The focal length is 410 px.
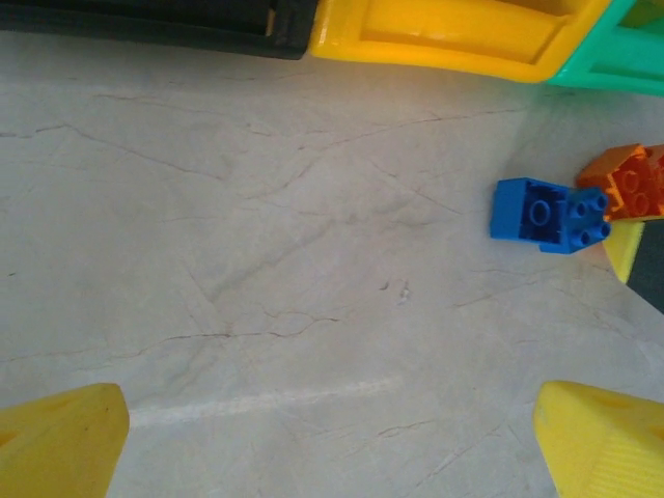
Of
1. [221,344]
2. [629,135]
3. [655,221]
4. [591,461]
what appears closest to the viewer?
[591,461]

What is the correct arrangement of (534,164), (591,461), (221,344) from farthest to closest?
(534,164) > (221,344) > (591,461)

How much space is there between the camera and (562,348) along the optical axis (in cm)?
25.2

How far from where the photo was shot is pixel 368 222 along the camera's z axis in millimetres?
198

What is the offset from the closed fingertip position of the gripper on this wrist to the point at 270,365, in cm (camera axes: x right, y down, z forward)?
(-2.6, 1.7, 9.2)

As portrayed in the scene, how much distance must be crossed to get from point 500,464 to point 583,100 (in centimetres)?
22.4

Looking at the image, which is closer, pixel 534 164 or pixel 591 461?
pixel 591 461

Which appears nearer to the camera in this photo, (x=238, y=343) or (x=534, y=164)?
(x=238, y=343)

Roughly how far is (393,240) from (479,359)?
88 mm

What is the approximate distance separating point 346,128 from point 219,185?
6.5 cm

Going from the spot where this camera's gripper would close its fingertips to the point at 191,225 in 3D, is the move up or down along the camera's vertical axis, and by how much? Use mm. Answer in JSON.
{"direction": "up", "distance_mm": 45}

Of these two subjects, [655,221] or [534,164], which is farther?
[534,164]

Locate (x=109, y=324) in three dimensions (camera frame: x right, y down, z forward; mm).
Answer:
(-86, 29, 160)

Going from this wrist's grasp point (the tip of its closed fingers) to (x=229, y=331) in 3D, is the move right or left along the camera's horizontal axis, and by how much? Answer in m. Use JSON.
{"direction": "left", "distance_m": 0.043}

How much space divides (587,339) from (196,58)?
0.276 metres

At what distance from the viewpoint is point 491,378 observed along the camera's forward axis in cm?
23.2

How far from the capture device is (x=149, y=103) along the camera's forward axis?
160 mm

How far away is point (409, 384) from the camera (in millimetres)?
213

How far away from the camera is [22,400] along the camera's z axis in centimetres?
15.1

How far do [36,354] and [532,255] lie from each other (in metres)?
0.248

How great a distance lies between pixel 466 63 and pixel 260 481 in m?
0.207

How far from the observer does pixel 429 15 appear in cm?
15.3

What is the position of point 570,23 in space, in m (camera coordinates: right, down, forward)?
(0.103, -0.096, 0.170)

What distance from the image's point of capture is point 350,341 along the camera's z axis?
199 mm

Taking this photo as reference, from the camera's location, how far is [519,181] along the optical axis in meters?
0.205

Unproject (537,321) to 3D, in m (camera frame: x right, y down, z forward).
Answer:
(0.127, 0.042, 0.243)

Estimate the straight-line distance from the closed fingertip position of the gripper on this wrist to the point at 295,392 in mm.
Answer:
103
